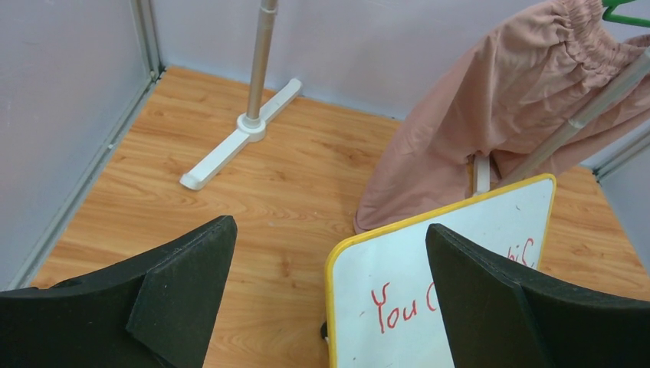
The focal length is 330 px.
**Question:** Identify whichever of the point at (63,175) and the point at (504,155) lies farther from the camera.
**Answer:** Looks like the point at (504,155).

**Question:** distance from camera to the point at (194,248) (meters)? No need to be exact.
**Answer:** It's 0.11 m away.

**Question:** Depth to the point at (518,103), please. (Unit: meters) No need to be exact.
**Answer:** Close to 0.46 m.

**Question:** whats closer to the camera the point at (31,241) or the point at (438,77)
**Answer:** The point at (31,241) is closest.

**Question:** Depth estimate for the point at (207,228), please. (Unit: meters) No need to be exact.
**Answer:** Somewhere near 0.12 m.

**Question:** Roughly how far is the point at (194,248) from the point at (63,175) in the actual scene (meters)? No need to be exact.
**Answer:** They're about 0.55 m apart.

